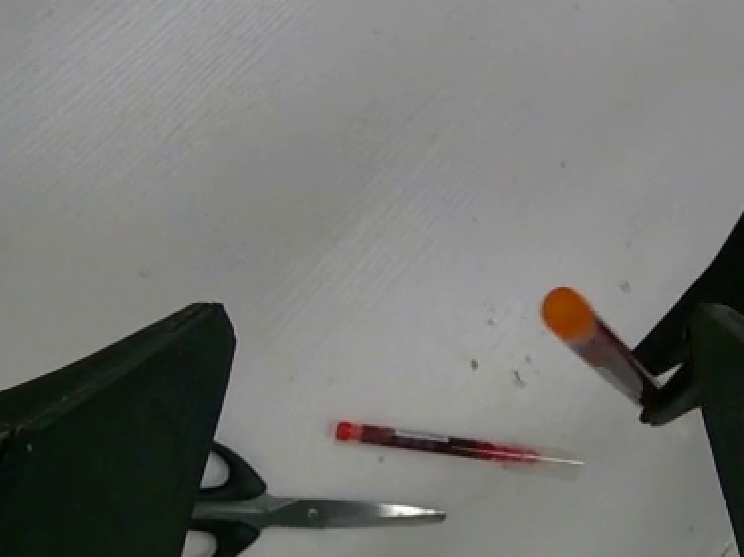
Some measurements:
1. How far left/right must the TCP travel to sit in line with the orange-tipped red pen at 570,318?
It comes to 22 millimeters right.
